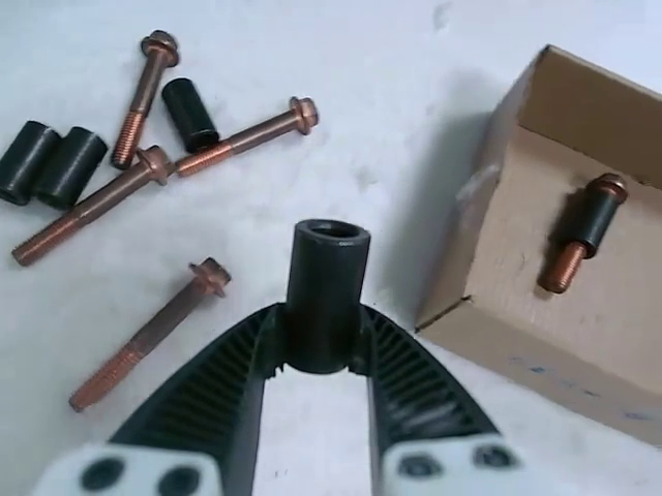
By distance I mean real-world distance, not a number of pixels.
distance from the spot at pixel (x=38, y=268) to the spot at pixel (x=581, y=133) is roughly 10.8 inches
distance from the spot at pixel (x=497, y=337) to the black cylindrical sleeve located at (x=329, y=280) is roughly 3.8 inches
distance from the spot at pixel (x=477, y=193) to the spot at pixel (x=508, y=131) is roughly 1.5 inches
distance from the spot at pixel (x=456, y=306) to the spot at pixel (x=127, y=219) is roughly 5.8 inches
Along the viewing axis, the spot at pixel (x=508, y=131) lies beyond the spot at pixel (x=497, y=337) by 1.2 inches.
